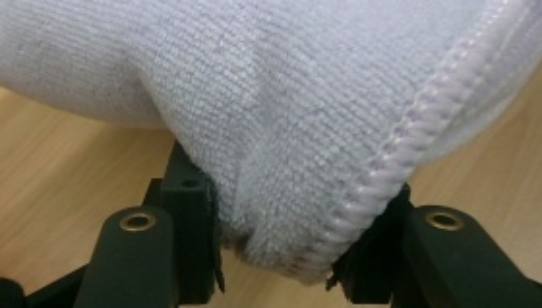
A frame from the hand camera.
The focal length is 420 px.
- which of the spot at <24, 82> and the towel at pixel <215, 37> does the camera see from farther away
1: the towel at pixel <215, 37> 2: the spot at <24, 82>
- 2: the spot at <24, 82>
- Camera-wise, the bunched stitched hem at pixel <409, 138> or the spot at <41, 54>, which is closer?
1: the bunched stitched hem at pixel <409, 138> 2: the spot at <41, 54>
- 1: the bunched stitched hem at pixel <409, 138>
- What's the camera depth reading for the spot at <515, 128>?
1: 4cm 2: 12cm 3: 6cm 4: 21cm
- 4: 21cm
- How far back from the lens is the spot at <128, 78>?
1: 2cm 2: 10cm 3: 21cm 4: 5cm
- 2: 10cm
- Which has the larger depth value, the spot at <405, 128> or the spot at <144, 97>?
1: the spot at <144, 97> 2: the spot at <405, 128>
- 1: the spot at <144, 97>
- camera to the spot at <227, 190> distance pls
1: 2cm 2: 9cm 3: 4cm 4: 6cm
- 2: 9cm
